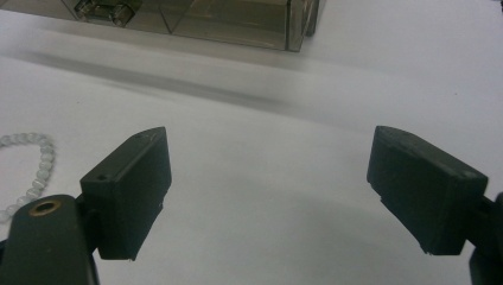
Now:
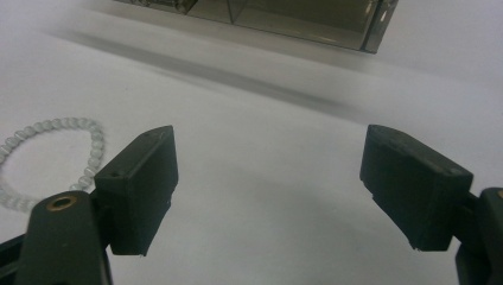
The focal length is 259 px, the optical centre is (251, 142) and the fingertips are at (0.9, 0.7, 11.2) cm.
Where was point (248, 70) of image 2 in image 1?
[196, 77]
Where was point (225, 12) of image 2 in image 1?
[162, 23]
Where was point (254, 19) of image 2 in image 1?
[191, 28]
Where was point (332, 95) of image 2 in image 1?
[274, 95]
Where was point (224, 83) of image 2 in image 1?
[173, 91]
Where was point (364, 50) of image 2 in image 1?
[289, 50]
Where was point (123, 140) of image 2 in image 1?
[73, 151]
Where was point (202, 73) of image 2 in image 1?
[152, 82]
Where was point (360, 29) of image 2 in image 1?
[282, 30]
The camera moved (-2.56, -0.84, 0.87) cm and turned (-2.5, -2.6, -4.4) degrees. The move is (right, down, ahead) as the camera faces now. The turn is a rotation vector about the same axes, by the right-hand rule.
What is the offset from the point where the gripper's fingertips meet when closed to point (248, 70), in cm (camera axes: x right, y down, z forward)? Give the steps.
In image 1: (196, 77)
Lens distortion: small
With the camera's turn undone = (196, 77) rotated by (2.5, 2.6, 4.4) degrees = (213, 62)
Shift in x = 213 − 248 = -35 px
Pixels from centre = 213 − 251 = -38 px
Depth = (focal length × move right − pixels from centre × move ahead) / shift = (259 × (-2.56) − (-38) × 0.87) / (-35) = (-663.04 − (-33.06)) / (-35) = -629.98 / (-35) = 18.0 cm
Right of the camera = (x − centre x) × depth / focal length = (248 − 251) × 18.0 / 259 = -0.2 cm
Down from the camera = (y − centre y) × depth / focal length = (70 − 142) × 18.0 / 259 = -5.0 cm
Offset = (right, down, depth) − fingertips = (-0.2, -5.0, 18.0) − (0.9, 0.7, 11.2) = (-1.1, -5.7, 6.8) cm
Would the fingertips close on that exact spot? no
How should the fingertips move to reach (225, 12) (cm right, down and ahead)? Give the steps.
In image 1: (162, 23)
Lens distortion: small
With the camera's turn undone = (162, 23) rotated by (2.5, 2.6, 4.4) degrees = (183, 5)
Shift in x = 183 − 225 = -42 px
Pixels from centre = 183 − 251 = -68 px
Depth = (focal length × move right − pixels from centre × move ahead) / shift = (259 × (-2.56) − (-68) × 0.87) / (-42) = (-663.04 − (-59.16)) / (-42) = -603.88 / (-42) = 14.4 cm
Right of the camera = (x − centre x) × depth / focal length = (225 − 251) × 14.4 / 259 = -1.4 cm
Down from the camera = (y − centre y) × depth / focal length = (12 − 142) × 14.4 / 259 = -7.2 cm
Offset = (right, down, depth) − fingertips = (-1.4, -7.2, 14.4) − (0.9, 0.7, 11.2) = (-2.3, -7.9, 3.2) cm
Would the fingertips close on that exact spot? no
